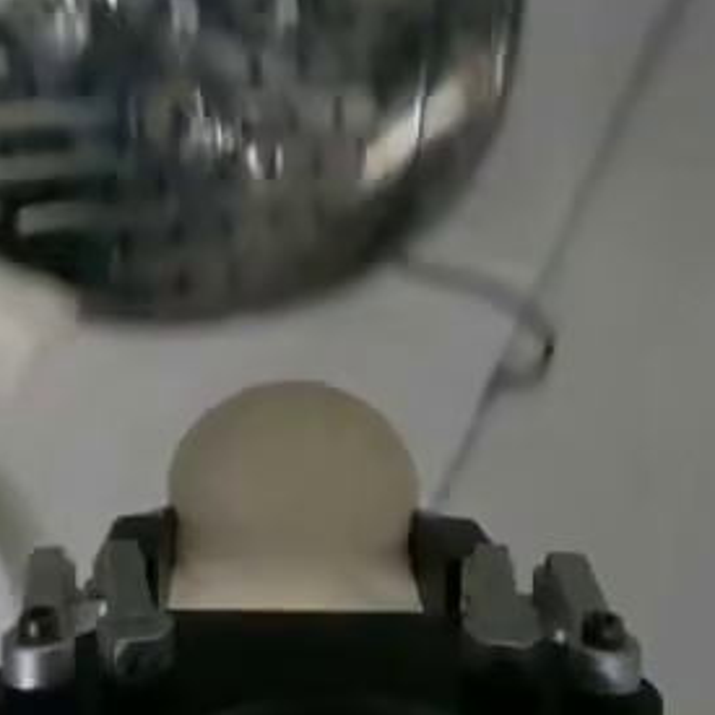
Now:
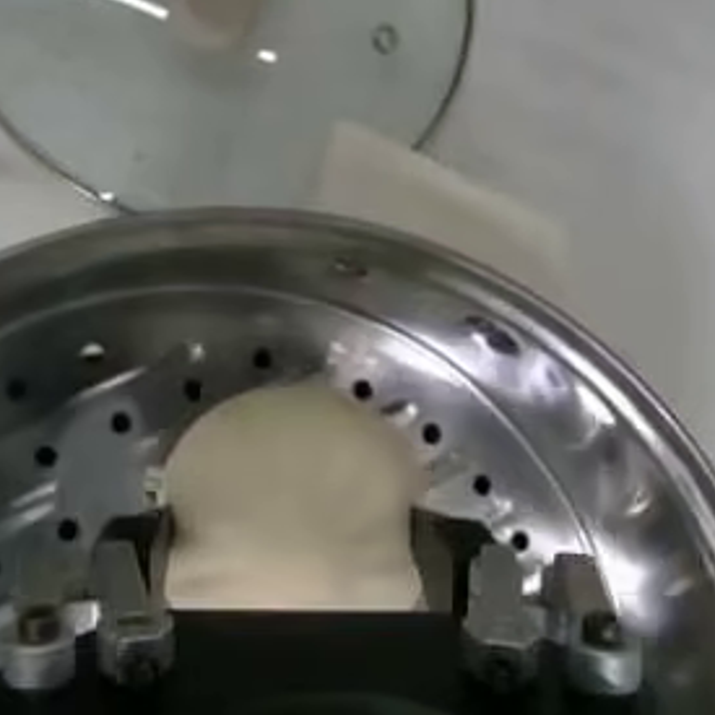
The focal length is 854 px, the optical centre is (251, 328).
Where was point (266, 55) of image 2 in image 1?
out of view
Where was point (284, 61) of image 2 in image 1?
out of view
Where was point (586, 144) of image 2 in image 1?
out of view
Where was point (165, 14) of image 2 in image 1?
out of view
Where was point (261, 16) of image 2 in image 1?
out of view
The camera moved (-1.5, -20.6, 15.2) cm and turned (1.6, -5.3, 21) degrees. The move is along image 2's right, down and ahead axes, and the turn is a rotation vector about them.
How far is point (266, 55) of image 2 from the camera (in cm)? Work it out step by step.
In image 1: out of view, so can't triangulate
Depth ~ 43.9 cm
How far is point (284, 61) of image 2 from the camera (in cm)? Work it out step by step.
In image 1: out of view, so can't triangulate
Depth ~ 44.1 cm
